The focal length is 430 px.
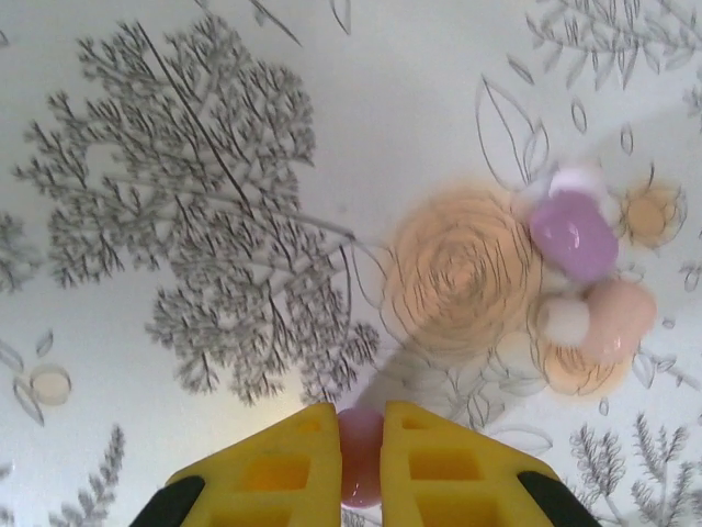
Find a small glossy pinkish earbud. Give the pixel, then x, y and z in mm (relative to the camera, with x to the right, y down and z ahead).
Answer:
[360, 467], at (1, 41, 85)

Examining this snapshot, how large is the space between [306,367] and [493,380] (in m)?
0.048

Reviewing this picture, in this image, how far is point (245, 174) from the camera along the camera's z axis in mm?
87

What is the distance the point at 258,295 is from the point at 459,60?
2.65 inches

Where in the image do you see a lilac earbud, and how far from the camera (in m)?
(573,235), 0.093 m

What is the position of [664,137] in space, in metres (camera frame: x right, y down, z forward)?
(0.080, -0.032, 0.109)

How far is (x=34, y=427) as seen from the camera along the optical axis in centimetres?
8.5

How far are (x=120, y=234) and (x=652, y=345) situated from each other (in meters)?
0.138

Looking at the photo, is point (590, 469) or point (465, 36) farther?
point (590, 469)

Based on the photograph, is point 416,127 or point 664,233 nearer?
point 416,127

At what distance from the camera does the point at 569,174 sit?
4.05 inches

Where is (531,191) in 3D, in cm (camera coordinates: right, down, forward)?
(4.3, -1.7, 10.3)

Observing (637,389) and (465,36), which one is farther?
(637,389)

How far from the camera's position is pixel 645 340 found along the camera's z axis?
0.389 feet

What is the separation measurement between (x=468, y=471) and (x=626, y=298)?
59mm

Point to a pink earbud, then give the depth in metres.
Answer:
(618, 320), 0.098 metres

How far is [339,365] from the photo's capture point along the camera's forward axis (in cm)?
9.8

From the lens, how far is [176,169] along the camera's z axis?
0.084m

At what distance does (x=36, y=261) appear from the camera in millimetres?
81

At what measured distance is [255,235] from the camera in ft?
0.293
